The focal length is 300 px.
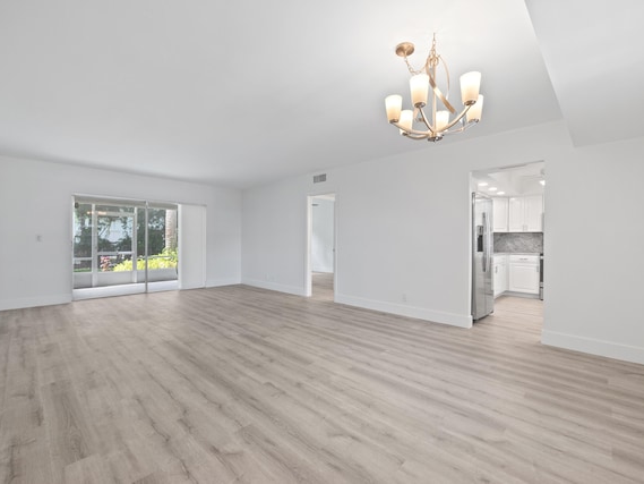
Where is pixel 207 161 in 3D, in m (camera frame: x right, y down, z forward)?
(-2.14, -1.51, 5.84)

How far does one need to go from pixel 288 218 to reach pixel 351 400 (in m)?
5.46

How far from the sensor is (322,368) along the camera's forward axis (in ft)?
9.95

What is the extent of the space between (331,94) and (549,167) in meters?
2.84

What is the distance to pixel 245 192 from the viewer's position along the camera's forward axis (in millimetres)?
8959

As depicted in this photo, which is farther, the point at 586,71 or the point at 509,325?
the point at 509,325

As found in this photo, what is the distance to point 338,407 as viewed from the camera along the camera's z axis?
2328 mm

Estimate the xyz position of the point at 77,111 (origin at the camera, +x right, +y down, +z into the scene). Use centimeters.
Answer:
(-282, -151, 365)

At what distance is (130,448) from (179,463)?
379 mm

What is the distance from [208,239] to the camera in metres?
8.44

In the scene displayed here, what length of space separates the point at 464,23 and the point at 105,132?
15.0 ft

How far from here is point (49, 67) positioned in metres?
2.72

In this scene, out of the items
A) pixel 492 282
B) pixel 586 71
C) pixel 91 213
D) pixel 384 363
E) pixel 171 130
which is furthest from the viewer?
pixel 91 213

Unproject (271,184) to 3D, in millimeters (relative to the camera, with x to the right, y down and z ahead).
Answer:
(-1297, -1494, 7955)

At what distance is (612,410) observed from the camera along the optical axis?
2.21m

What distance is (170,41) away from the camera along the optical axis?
2.31 metres

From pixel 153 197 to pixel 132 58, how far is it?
553 centimetres

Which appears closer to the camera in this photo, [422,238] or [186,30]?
[186,30]

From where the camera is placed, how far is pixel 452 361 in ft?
10.4

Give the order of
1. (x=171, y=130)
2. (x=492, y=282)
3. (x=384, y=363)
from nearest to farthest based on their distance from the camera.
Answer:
(x=384, y=363), (x=171, y=130), (x=492, y=282)

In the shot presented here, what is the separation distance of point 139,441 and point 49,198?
6325 millimetres

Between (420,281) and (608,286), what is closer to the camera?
(608,286)

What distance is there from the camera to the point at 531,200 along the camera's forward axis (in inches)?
261
